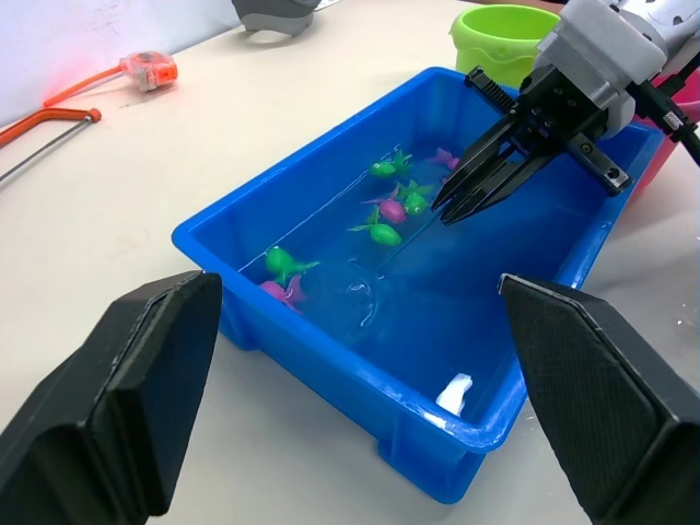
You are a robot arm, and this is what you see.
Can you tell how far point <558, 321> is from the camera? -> 3.0 inches
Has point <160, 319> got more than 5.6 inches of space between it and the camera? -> nope
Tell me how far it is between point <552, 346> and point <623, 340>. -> 0.6 inches
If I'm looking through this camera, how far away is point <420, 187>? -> 14.0 inches
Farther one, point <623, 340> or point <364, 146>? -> point <364, 146>
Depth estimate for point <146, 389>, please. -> 2.4 inches
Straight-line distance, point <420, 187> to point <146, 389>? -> 12.6 inches
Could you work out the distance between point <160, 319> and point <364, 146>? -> 11.1 inches
